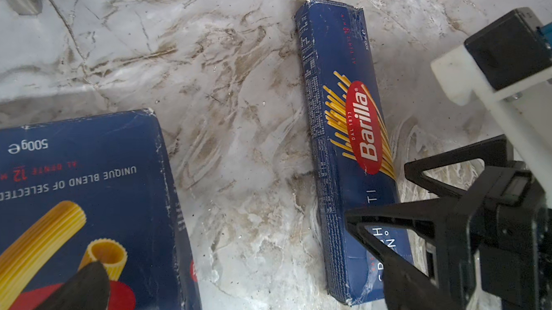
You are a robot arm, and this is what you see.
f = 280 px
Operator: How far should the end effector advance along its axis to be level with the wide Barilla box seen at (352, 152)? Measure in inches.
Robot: Looks like 5.7 inches.
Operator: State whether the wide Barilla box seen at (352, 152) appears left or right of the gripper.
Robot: Pretty sure it's right.
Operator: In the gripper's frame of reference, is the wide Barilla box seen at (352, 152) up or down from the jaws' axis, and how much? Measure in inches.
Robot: Shift 2.0 inches down.
